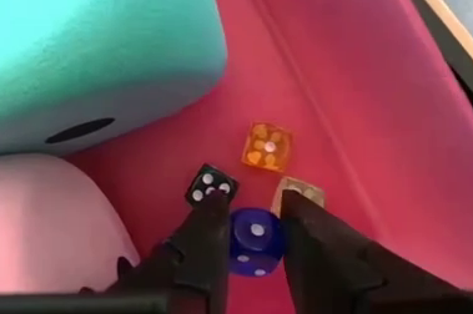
Question: Could you tell me the width of the small orange die at pixel (267, 148)? [millimeters]
Answer: 14 millimetres.

Question: What depth would a depth sensor at the camera report for the small blue die at pixel (256, 229)? [millimeters]
Answer: 99 millimetres.

